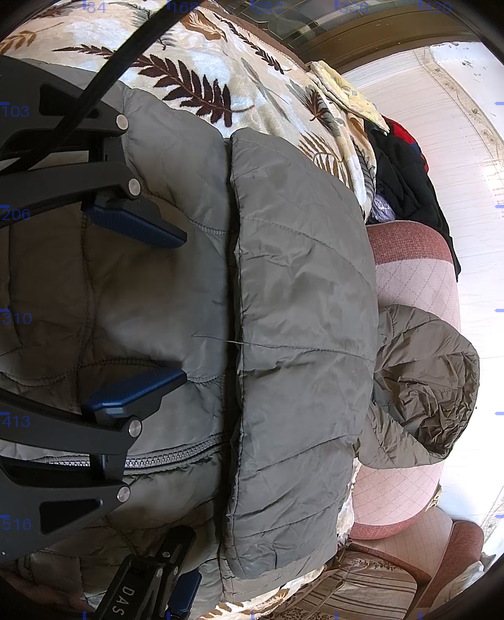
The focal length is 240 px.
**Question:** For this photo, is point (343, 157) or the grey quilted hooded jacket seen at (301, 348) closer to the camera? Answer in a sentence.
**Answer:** Out of point (343, 157) and the grey quilted hooded jacket seen at (301, 348), closest to the camera is the grey quilted hooded jacket seen at (301, 348).

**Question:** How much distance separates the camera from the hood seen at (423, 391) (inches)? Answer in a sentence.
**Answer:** The camera depth at the hood seen at (423, 391) is 11.9 inches.

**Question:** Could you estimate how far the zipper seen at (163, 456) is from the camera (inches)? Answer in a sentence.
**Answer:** Along the camera's viewing axis, the zipper seen at (163, 456) is 4.5 inches out.

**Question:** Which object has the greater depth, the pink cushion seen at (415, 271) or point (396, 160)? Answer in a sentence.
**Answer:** Of the two, the pink cushion seen at (415, 271) and point (396, 160), the farther is point (396, 160).

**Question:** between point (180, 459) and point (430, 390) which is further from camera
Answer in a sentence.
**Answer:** Looking at point (180, 459) and point (430, 390), the one further back is point (430, 390).

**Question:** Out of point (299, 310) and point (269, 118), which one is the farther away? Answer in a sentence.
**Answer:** Of point (299, 310) and point (269, 118), the one with the larger depth is point (269, 118).

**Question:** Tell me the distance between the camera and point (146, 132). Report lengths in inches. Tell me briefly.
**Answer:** From the lens, point (146, 132) is about 4.4 inches away.

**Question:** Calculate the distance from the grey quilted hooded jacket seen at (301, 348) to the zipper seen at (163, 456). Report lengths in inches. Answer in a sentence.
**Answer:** Measured in 3D, the distance from the grey quilted hooded jacket seen at (301, 348) to the zipper seen at (163, 456) is 4.1 inches.

